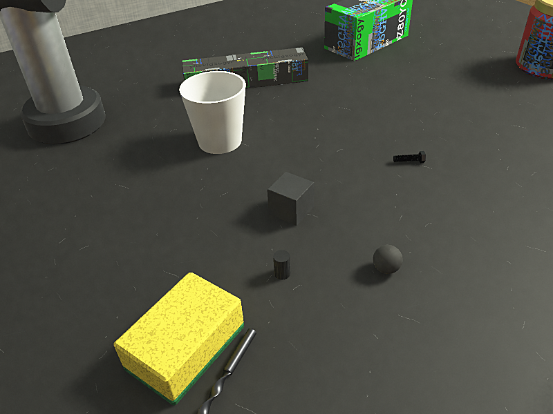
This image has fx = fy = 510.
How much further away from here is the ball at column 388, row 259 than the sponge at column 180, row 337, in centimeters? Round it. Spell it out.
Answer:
seven centimetres
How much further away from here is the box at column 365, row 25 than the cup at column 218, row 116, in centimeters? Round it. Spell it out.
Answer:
twenty centimetres
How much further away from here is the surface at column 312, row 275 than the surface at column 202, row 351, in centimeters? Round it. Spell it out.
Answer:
nine centimetres
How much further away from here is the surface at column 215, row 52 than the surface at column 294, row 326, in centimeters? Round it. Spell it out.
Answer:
forty-two centimetres
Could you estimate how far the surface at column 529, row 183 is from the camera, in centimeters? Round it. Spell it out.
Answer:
fifty-seven centimetres
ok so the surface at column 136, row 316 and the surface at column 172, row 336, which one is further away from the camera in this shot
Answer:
the surface at column 136, row 316
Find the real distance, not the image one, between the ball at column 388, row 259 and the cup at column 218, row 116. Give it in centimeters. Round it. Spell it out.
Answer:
twenty-six centimetres
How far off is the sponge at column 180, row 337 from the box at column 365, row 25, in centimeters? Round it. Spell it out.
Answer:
fifty-eight centimetres
